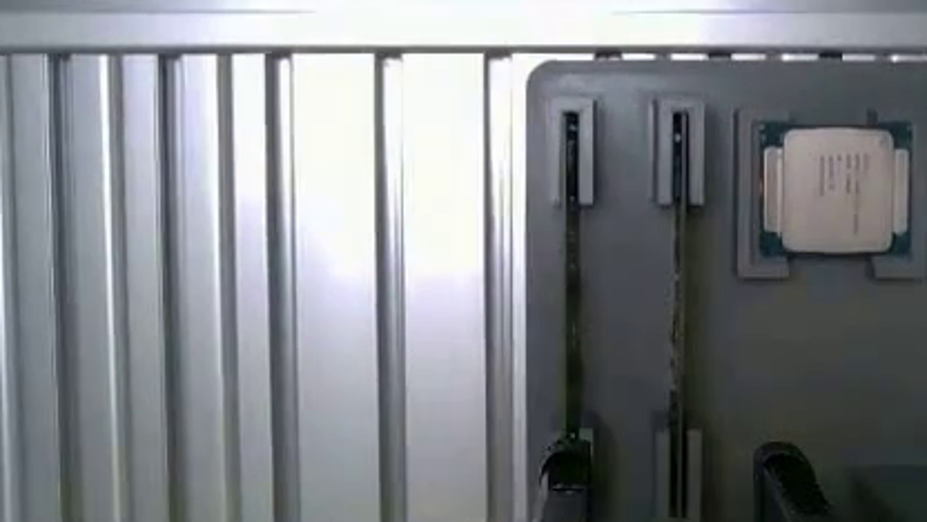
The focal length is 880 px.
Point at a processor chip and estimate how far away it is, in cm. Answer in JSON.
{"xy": [832, 179], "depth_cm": 29.4}
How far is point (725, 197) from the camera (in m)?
0.305
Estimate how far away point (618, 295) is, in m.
0.307
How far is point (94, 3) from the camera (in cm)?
31.2
